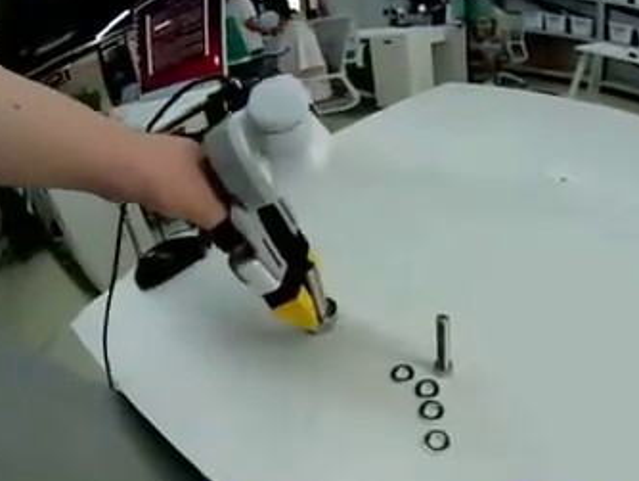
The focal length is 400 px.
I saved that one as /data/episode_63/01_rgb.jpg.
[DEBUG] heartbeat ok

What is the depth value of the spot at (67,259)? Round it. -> 261 cm
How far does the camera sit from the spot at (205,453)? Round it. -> 28 cm
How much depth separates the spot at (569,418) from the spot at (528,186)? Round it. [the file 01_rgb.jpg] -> 29 cm
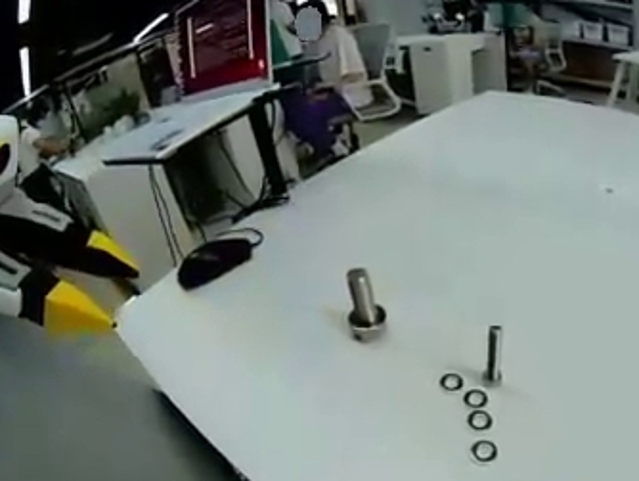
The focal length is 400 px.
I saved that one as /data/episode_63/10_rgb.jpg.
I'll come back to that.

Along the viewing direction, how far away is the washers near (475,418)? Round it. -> 26 cm
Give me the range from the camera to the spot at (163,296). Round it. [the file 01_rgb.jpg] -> 49 cm
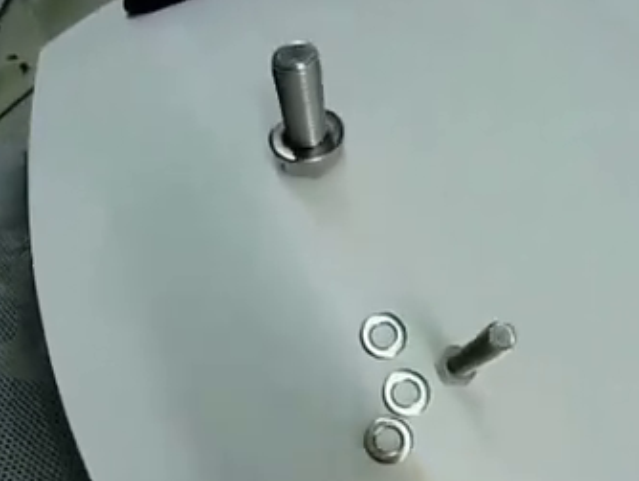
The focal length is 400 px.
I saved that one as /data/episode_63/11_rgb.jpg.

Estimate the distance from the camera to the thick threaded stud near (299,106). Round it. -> 17 cm
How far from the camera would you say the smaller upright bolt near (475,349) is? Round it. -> 12 cm
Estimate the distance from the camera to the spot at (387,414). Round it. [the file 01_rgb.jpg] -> 28 cm
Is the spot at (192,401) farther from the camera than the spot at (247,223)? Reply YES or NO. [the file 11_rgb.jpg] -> NO
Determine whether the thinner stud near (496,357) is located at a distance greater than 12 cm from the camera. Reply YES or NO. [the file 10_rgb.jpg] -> YES
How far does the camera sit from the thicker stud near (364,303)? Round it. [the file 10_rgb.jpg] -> 35 cm
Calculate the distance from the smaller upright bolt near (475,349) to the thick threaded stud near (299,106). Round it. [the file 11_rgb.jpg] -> 12 cm
